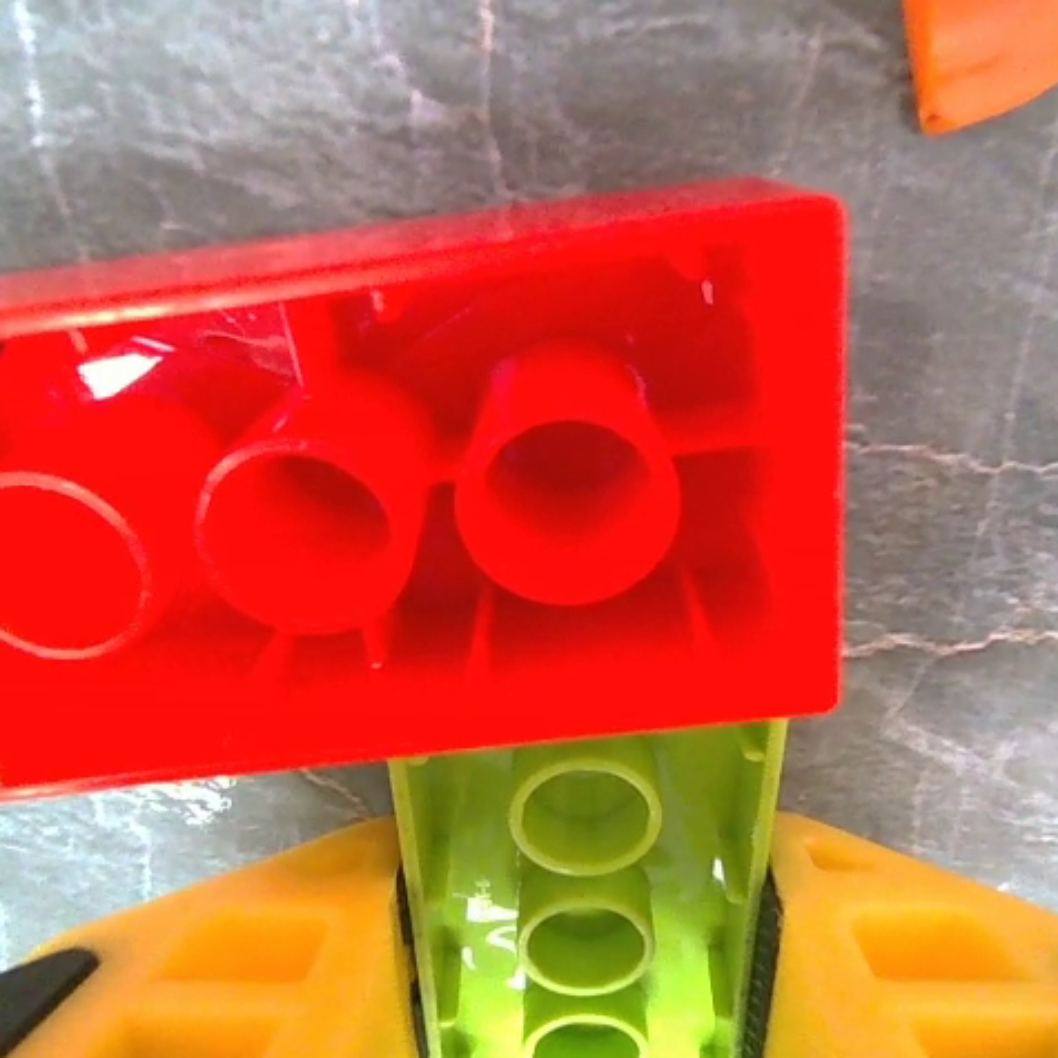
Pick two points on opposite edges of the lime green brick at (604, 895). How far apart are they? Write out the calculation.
Real size ≈ 3.0 cm
Opposite edges: (408, 895), (769, 895)
Apparent size = 769 - 408 = 361 px
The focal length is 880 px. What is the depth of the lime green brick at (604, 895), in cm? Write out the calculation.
Distance = focal length * real size / apparent size = 880 * 3.0 / 361 = 7.3 cm
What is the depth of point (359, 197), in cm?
6.5
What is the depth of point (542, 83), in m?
0.062
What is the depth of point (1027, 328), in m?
0.069
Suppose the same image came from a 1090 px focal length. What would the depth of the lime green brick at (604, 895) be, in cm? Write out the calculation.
Distance = focal length * real size / apparent size = 1090 * 3.0 / 361 = 9.1 cm
